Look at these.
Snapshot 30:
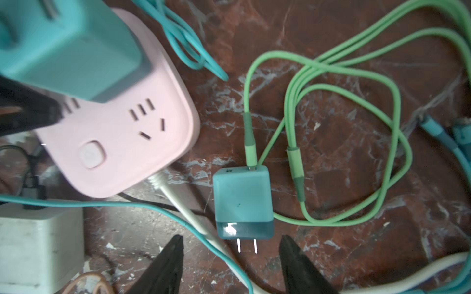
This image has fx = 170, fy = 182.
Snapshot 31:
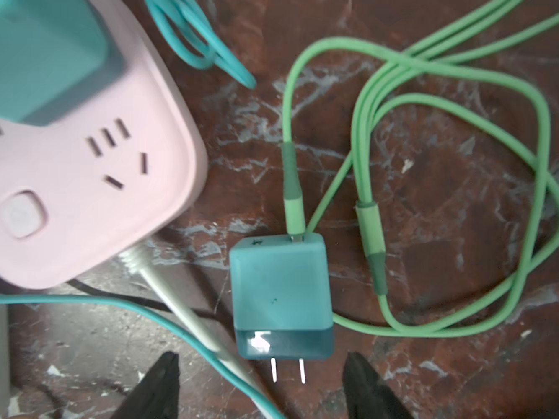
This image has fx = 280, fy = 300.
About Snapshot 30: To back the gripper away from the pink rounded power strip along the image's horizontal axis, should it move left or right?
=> right
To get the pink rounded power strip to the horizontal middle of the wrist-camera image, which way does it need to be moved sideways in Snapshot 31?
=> right
